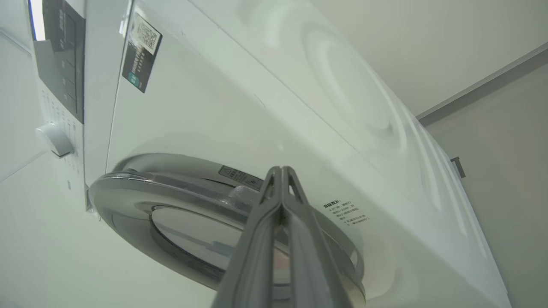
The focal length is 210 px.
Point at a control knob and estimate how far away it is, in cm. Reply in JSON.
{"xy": [53, 139], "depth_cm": 29.3}
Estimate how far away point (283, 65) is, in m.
0.21
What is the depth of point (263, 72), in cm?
18.5
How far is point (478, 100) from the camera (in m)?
0.69
